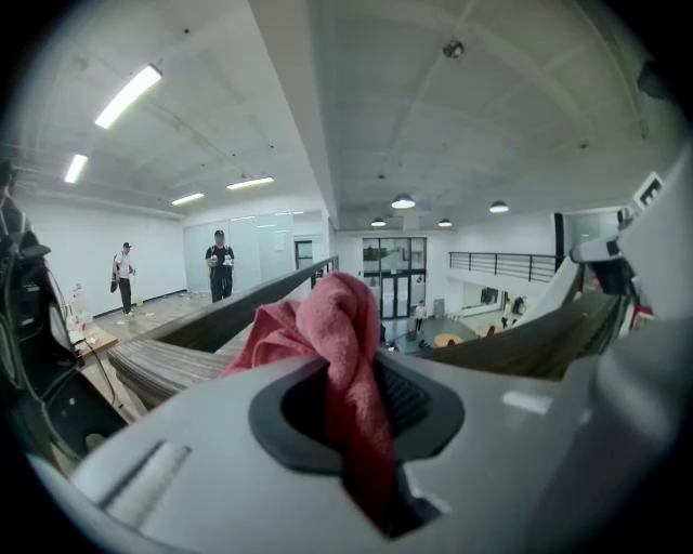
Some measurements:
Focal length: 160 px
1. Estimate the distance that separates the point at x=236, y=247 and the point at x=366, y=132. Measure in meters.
Estimated: 4.574 m.
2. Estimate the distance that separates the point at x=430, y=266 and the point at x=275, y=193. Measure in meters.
Estimated: 7.660 m.
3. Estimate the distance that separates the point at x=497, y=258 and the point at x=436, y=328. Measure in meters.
Estimated: 4.001 m.
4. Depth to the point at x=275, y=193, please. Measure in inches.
Estimated at 170.5 in.
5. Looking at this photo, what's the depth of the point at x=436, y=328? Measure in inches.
263.2 in.
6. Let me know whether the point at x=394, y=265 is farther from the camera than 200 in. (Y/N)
Y.
